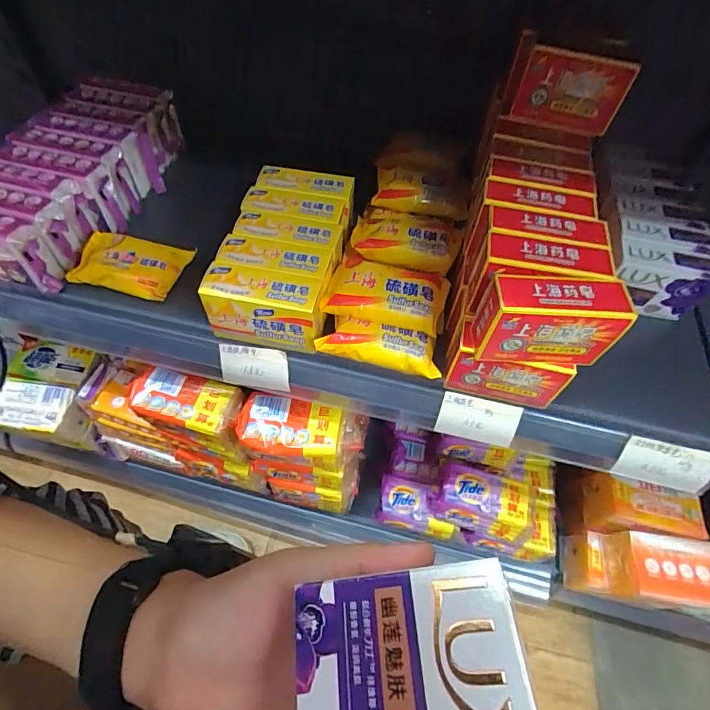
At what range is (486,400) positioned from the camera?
38.0 centimetres

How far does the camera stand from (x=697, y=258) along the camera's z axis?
408mm

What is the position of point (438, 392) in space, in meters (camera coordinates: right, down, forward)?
(0.076, 0.035, 0.386)

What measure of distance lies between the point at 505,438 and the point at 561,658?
522mm

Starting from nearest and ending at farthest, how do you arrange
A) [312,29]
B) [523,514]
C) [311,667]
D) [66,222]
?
[311,667] < [312,29] < [66,222] < [523,514]

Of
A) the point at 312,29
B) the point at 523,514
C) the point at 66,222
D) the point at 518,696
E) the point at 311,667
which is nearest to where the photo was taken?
the point at 518,696

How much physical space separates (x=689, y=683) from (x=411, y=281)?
78.8 centimetres

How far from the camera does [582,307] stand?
0.28 m

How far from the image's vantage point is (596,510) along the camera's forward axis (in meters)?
0.55

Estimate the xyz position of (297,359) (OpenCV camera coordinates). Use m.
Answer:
(-0.055, 0.005, 0.398)

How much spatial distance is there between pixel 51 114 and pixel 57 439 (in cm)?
42.4

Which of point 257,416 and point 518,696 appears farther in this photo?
point 257,416

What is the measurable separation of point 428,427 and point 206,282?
0.24 meters

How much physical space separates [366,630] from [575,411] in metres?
0.32

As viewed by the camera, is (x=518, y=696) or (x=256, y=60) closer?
(x=518, y=696)

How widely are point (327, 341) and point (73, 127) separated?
1.301 ft

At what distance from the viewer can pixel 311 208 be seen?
1.411 feet

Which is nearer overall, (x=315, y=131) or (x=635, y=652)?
(x=315, y=131)

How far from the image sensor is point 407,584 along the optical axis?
0.404 feet

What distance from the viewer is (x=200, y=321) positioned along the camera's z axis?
409mm

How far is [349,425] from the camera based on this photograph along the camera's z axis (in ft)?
1.47

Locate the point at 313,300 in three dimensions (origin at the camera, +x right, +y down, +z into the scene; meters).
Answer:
(-0.035, -0.045, 0.358)

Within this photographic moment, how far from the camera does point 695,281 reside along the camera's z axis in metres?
0.40
